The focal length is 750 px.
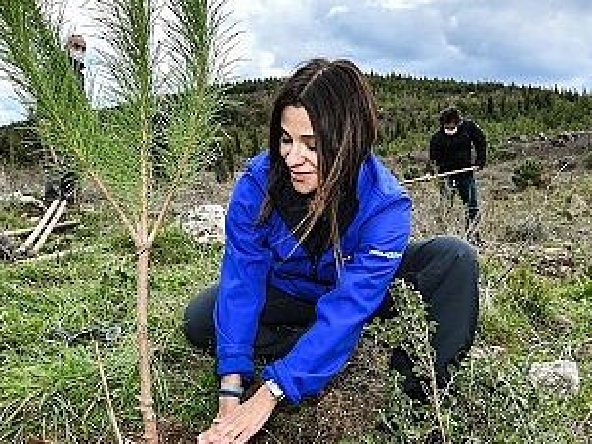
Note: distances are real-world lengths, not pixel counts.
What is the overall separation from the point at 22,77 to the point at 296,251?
985 mm

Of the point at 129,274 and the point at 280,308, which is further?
the point at 129,274

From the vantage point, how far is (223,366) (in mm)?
2205

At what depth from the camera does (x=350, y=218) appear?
7.34 feet

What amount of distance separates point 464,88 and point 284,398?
4258cm

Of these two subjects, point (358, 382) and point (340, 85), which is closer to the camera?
point (340, 85)

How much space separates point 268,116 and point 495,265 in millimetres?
4128

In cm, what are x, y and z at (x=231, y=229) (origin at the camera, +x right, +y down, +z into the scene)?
(-20, 2, 231)

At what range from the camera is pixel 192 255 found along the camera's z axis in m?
5.12

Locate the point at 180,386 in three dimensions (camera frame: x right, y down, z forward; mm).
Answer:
(-403, 572, 2558)

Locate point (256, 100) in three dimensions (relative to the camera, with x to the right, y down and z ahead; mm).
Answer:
(-132, -397, 2476)

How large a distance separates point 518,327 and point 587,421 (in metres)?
1.67

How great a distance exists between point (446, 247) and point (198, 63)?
1.02 meters

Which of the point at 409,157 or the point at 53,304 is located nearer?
the point at 53,304

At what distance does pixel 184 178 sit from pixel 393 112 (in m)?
34.0

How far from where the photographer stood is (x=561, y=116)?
98.4ft

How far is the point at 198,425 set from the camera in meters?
2.33

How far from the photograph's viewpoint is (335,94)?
1.96 meters

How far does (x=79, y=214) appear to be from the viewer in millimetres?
7579

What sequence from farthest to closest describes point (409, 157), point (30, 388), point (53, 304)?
point (409, 157) > point (53, 304) > point (30, 388)

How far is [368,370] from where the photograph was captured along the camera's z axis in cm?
272

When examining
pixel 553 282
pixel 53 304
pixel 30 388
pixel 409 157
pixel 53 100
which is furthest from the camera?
pixel 409 157

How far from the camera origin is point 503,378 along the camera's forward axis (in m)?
2.32
